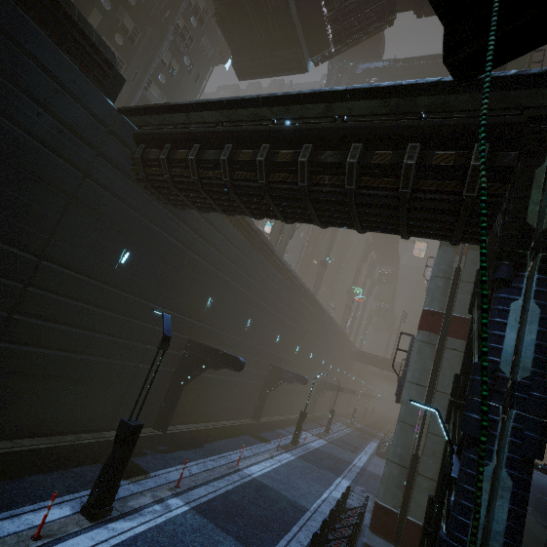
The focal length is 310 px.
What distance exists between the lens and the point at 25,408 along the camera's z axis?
34.2ft

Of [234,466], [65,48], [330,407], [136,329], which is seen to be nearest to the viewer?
[65,48]

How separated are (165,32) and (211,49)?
7.53m

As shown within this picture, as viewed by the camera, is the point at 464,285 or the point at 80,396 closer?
the point at 80,396

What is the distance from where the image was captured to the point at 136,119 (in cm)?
1191

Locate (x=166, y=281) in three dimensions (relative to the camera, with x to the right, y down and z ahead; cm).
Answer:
(-529, 41, 1514)

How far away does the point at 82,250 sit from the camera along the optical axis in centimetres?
1125

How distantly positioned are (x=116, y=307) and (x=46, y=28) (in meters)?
9.38

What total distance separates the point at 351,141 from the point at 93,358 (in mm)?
12150

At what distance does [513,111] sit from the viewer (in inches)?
277

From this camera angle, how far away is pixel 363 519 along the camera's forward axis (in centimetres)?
1329

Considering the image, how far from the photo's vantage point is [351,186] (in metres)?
8.23

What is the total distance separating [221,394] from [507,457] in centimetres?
1896

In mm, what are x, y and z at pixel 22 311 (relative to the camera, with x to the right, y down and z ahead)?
(-8039, 1232, 9704)

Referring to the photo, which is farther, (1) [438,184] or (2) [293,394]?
(2) [293,394]

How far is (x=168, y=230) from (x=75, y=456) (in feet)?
31.1

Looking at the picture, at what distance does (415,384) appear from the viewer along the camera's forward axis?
573 inches

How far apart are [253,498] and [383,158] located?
13.1m

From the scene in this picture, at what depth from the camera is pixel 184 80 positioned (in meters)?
27.8

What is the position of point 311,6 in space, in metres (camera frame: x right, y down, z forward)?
(2.37, -16.95, 20.60)

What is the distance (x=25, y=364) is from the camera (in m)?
10.0

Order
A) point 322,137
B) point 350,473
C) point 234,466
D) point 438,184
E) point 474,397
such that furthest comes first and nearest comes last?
point 350,473
point 234,466
point 322,137
point 438,184
point 474,397

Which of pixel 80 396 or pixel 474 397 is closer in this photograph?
pixel 474 397
